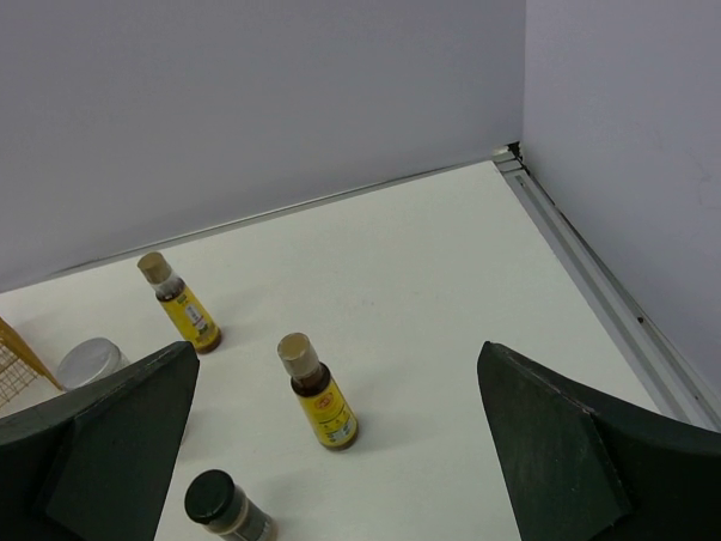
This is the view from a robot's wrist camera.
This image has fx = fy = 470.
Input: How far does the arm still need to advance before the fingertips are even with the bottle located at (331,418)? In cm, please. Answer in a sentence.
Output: Only counting the approach direction, the bottle located at (331,418) is forward of the fingertip plane by 10.7 cm.
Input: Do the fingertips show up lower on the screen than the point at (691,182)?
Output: Yes.
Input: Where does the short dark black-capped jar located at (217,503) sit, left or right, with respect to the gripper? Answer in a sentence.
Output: To bring the tool in line with the short dark black-capped jar located at (217,503), nudge it left.
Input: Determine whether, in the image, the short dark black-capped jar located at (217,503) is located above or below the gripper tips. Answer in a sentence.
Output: The short dark black-capped jar located at (217,503) appears below the gripper tips in the image.
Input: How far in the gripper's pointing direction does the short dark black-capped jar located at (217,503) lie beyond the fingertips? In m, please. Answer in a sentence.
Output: To be level with the short dark black-capped jar located at (217,503), the gripper must still advance 0.025 m.
